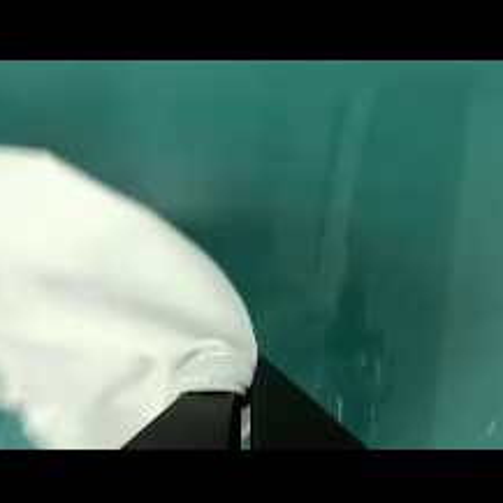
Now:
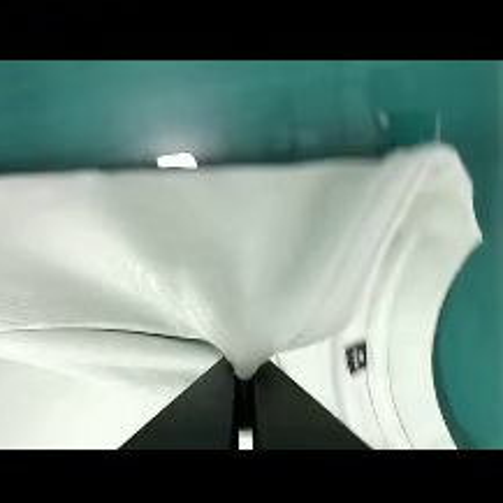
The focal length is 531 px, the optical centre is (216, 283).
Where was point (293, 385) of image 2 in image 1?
on the gripper
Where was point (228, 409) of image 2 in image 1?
on the gripper
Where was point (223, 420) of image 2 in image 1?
on the gripper
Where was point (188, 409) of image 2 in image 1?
on the gripper
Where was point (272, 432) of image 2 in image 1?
on the gripper
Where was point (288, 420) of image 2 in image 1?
on the gripper
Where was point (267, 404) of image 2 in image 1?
on the gripper
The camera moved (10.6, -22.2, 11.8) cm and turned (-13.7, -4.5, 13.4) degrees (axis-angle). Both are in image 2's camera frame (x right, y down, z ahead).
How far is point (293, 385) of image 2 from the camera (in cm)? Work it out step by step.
Same point in image 1: it moves with the camera, so can't triangulate
Depth by eye ≈ 13.6 cm
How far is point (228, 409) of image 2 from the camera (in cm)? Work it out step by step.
Same point in image 1: it moves with the camera, so can't triangulate
Depth by eye ≈ 13.0 cm
